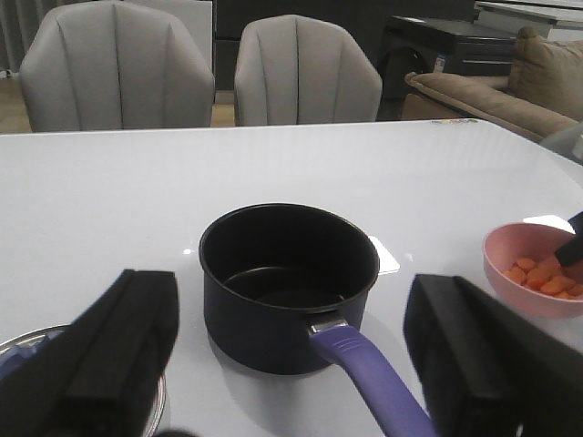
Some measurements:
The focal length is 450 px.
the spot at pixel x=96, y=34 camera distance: 119 centimeters.
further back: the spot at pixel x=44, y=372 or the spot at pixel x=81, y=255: The spot at pixel x=81, y=255.
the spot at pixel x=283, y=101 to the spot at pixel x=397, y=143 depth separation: 44 centimeters.
